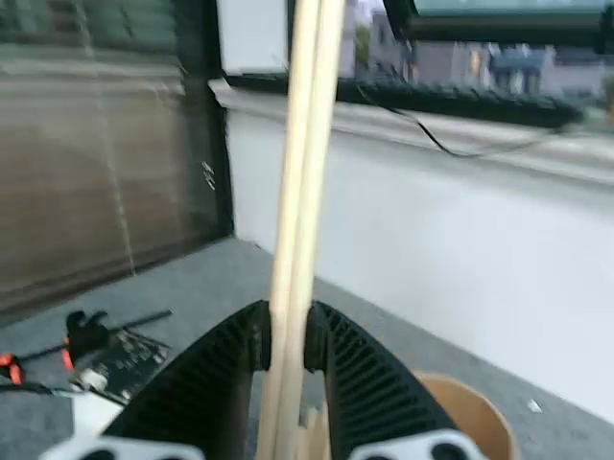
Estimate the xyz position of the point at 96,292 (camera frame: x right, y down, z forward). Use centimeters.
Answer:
(-31.2, 8.7, 61.1)

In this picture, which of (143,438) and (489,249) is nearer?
(143,438)

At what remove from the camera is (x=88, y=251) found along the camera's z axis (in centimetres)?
65.5

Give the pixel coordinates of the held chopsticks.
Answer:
(302,144)

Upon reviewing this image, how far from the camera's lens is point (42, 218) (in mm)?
597

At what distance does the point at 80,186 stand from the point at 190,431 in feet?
2.078

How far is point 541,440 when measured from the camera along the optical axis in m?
0.404

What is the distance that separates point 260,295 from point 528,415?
0.353 m

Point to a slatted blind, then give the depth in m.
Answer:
[97,163], 0.628 m

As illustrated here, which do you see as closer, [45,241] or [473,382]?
[473,382]

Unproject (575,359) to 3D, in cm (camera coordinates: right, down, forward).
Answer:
(25.7, 12.9, 43.4)

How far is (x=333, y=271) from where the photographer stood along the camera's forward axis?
0.649m

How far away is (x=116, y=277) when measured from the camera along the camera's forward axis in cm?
67.3

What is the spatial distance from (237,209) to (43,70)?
13.83 inches

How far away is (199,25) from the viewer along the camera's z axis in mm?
671

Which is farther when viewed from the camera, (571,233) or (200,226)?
(200,226)

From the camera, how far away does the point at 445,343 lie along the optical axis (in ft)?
1.726

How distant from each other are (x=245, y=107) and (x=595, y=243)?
0.485 m

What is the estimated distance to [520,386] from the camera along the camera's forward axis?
0.465m

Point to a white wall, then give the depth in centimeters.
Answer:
[460, 220], 48.0 centimeters
